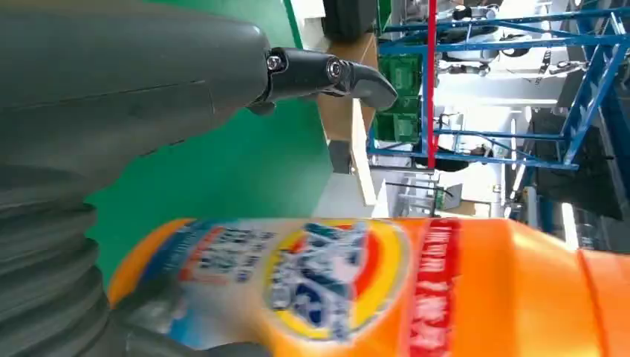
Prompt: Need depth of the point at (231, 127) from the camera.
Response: In camera coordinates, the point at (231, 127) has a depth of 52.4 cm.

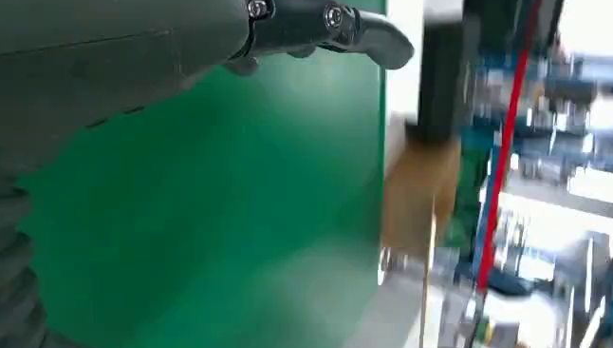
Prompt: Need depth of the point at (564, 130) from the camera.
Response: In camera coordinates, the point at (564, 130) has a depth of 234.1 cm.

